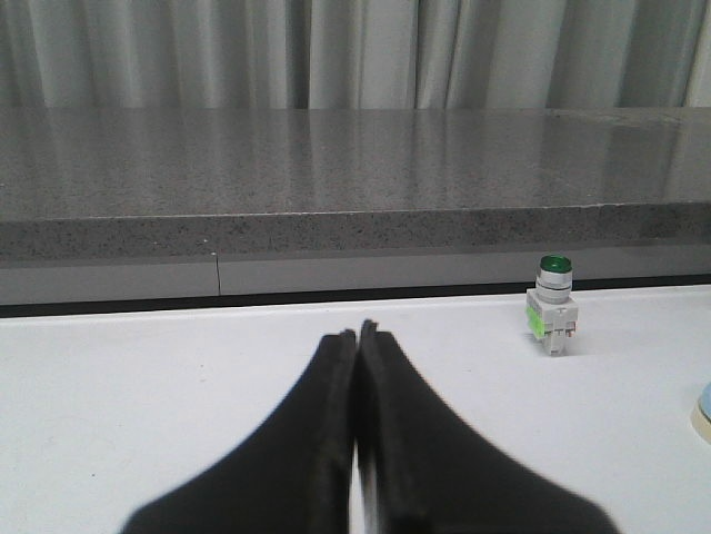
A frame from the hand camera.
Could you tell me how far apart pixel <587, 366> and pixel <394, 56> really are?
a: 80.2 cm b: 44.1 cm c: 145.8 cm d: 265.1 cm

a: 80.2 cm

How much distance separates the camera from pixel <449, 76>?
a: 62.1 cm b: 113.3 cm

b: 113.3 cm

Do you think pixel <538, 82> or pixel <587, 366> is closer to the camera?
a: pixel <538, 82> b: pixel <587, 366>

b: pixel <587, 366>

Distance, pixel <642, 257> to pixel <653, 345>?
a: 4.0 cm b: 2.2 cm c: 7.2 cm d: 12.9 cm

d: 12.9 cm

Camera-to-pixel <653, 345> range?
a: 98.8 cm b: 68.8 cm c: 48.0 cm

c: 48.0 cm

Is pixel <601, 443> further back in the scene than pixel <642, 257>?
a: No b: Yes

a: No

